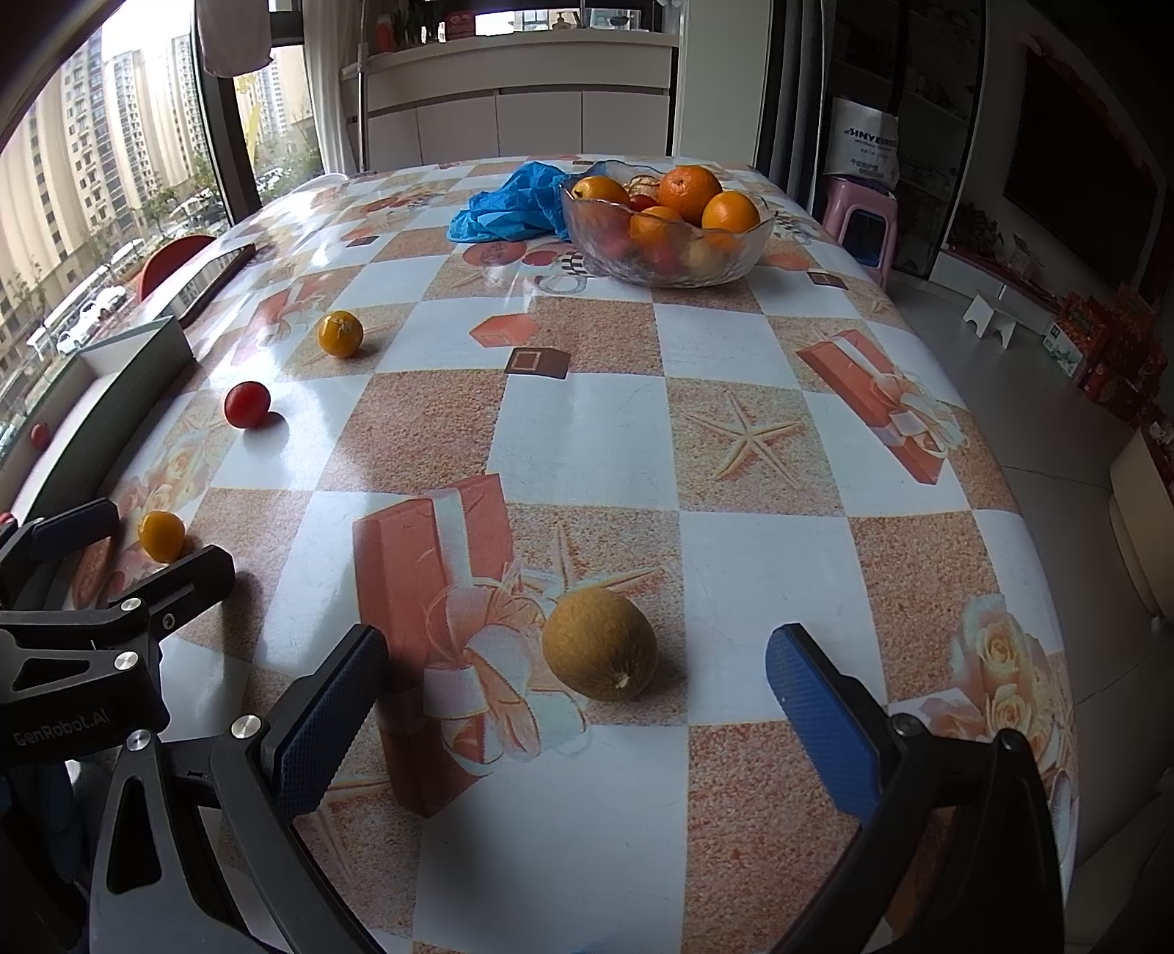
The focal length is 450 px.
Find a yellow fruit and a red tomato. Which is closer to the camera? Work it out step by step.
Yellow fruit: at (596, 641), depth ≈ 9.3 cm
Red tomato: at (246, 405), depth ≈ 15.8 cm
Depths: 9.3 < 15.8
Closer to the camera: yellow fruit
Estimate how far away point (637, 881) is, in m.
0.078
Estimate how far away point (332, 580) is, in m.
0.125
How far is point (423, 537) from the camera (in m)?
0.135
